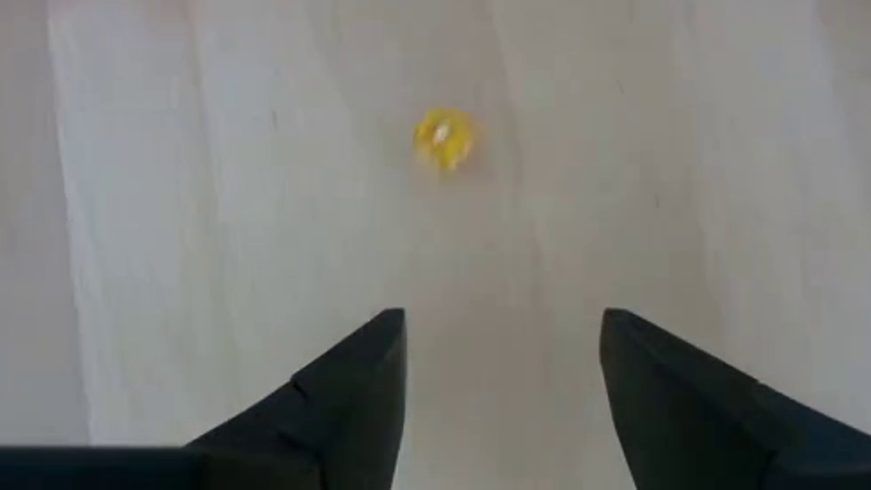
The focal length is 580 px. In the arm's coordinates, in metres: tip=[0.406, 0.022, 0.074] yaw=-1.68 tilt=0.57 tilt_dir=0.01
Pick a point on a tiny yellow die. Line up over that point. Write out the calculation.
Tiny yellow die: at (443, 141)
Spot straight below the gripper: (497, 347)
Offset right in the image ≈ -0.016 m
Offset up in the image ≈ 0.064 m
Image right, in the arm's axes = (cos(yaw), sin(yaw)) = (cos(-1.68), sin(-1.68)) = (-0.109, -0.994)
Image up, in the arm's axes = (-sin(yaw), cos(yaw)) = (0.994, -0.109)
Move = offset right × image right + offset up × image up = -0.016 × (-0.109, -0.994) + 0.064 × (0.994, -0.109) = (0.065, 0.009) m
Target = tip + move = (0.406, 0.022) + (0.065, 0.009) = (0.471, 0.031) m
Distance to move = √(0.065² + 0.009²) = 0.066 m
Lined up to begin with (within 0.02 m)? 0.066 ≥ 0.02, so no
